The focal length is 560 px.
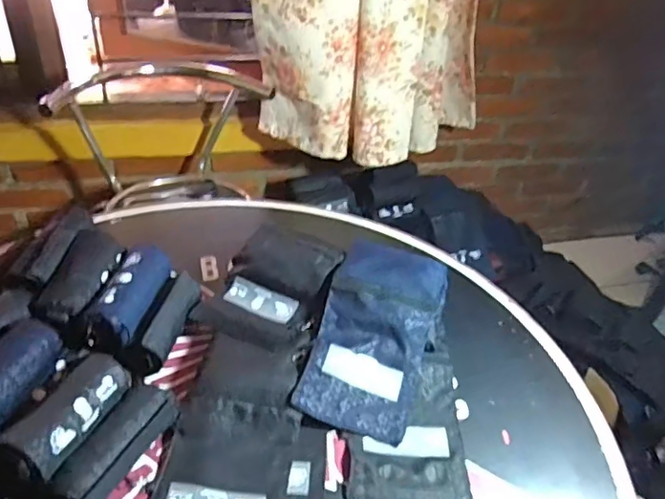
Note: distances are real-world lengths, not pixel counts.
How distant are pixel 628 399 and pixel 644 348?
112mm

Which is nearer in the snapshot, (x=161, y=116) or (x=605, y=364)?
(x=605, y=364)

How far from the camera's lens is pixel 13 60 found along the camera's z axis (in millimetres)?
1284

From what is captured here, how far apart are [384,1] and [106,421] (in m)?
0.925

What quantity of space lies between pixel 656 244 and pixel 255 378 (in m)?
1.813

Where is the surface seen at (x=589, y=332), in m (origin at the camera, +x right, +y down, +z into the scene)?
(0.551, 0.177, 1.192)

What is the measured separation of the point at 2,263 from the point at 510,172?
147.0 centimetres

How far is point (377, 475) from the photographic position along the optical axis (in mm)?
623

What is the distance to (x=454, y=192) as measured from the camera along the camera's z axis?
1420mm

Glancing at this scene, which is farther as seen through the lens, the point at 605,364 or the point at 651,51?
the point at 651,51

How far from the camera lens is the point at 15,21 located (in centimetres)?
127.9

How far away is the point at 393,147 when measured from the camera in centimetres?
128.3

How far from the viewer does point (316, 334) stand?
0.732 m

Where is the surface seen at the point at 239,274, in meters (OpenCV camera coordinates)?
(-0.136, 0.037, 0.810)

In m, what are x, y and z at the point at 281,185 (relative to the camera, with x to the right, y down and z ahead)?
(-0.137, -0.170, 1.490)

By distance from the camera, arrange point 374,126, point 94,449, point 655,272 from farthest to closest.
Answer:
point 655,272 > point 374,126 > point 94,449

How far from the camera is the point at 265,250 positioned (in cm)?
81.3

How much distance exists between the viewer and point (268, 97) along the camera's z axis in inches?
50.00

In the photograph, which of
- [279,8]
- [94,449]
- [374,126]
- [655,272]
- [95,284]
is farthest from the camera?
[655,272]

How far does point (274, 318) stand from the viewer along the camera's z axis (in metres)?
0.771

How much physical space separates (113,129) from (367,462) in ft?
3.653

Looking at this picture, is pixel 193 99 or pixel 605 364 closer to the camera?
pixel 605 364

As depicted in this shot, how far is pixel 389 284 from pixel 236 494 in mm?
329
